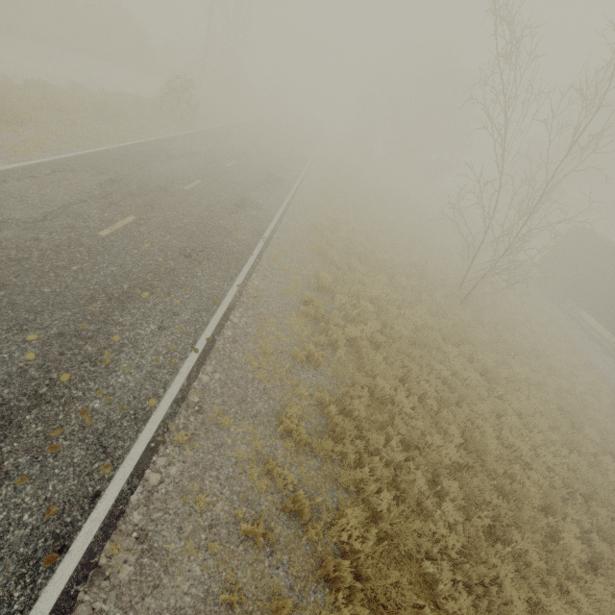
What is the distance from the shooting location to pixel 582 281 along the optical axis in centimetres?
2000

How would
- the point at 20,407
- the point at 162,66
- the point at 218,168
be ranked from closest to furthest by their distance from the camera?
the point at 20,407 < the point at 218,168 < the point at 162,66

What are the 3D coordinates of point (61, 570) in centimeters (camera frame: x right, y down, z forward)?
(-280, 300, 351)

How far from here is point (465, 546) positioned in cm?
587

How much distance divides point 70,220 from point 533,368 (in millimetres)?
17200

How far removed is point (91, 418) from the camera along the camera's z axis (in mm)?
4734

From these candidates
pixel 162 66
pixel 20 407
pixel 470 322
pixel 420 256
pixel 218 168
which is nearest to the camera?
pixel 20 407

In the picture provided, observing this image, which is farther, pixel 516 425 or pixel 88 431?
pixel 516 425

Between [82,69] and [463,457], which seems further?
[82,69]

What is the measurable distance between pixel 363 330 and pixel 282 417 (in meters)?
4.59

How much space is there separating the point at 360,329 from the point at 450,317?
5.98 m

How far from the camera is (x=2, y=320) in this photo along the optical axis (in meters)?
5.27

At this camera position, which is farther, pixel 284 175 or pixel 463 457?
pixel 284 175

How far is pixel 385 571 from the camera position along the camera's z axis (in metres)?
4.70

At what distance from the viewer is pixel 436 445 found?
23.4 feet

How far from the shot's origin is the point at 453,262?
2059 cm

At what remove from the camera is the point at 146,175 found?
11.8 m

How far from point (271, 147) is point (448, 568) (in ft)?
86.5

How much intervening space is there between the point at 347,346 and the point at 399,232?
45.3 ft

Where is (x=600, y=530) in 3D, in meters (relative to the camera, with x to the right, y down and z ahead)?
(7.29, 5.56, 7.66)

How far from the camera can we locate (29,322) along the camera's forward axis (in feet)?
17.9
